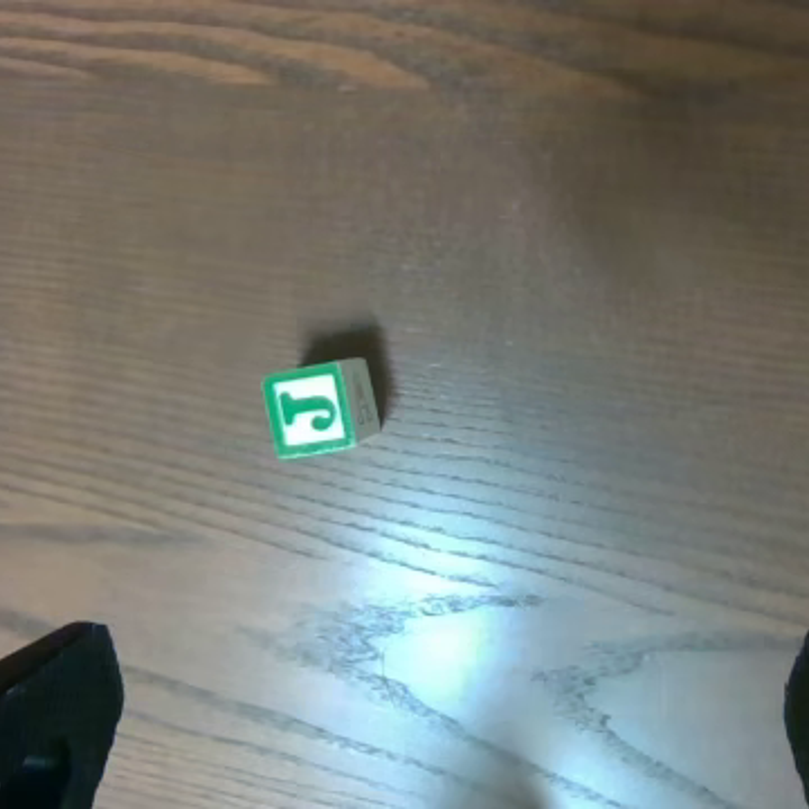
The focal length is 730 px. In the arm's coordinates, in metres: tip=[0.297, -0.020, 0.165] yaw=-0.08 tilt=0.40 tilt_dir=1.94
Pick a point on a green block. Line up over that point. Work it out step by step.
Green block: pixel (317, 394)
Spot straight below the gripper: (530, 454)
Gap right in the picture: about -0.069 m
Gap up in the picture: about 0.023 m
Picture right, in the arm's axes = (cos(yaw), sin(yaw)) = (cos(-0.08), sin(-0.08)) = (0.997, -0.080)
Picture up, in the arm's axes = (-sin(yaw), cos(yaw)) = (0.080, 0.997)
Move = gap right * picture right + gap up * picture up = -0.069 * (0.997, -0.080) + 0.023 * (0.080, 0.997) = (-0.067, 0.028) m
New position = tip + move = (0.297, -0.020) + (-0.067, 0.028) = (0.230, 0.008) m
Length of the move = sqrt((-0.067)^2 + 0.028^2) = 0.073 m
Lined up before the move (within 0.02 m)? 0.073 >= 0.02, so no
